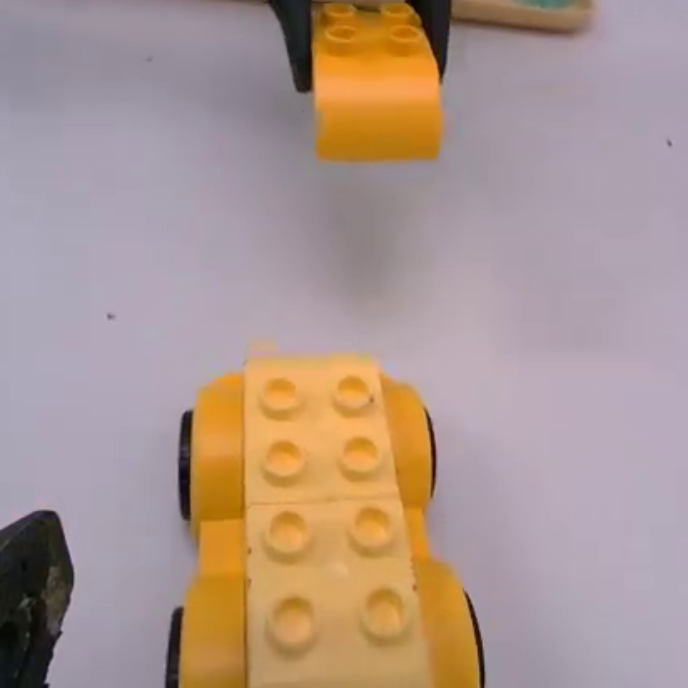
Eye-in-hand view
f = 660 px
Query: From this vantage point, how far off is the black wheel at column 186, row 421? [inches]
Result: 6.0 in or so.
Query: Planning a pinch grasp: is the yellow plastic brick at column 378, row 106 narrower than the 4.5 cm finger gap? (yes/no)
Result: Yes.
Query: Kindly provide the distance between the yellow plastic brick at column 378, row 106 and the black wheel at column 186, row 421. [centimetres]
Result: Around 8.9 cm, point to point.
